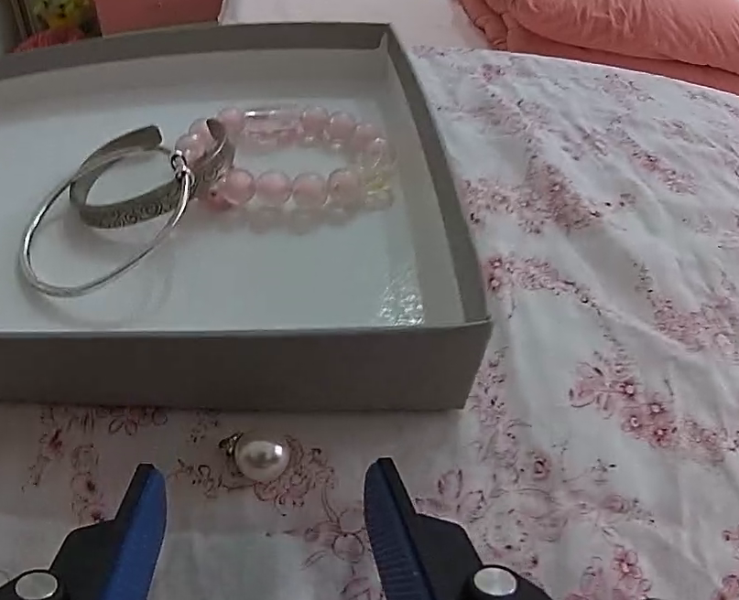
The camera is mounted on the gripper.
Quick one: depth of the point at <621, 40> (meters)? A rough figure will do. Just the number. 0.94
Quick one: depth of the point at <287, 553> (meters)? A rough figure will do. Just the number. 0.12
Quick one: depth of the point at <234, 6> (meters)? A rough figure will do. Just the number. 1.26
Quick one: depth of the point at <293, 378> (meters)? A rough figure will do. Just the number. 0.13
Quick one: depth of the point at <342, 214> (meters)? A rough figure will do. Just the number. 0.20
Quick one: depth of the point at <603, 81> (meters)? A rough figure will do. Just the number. 0.32
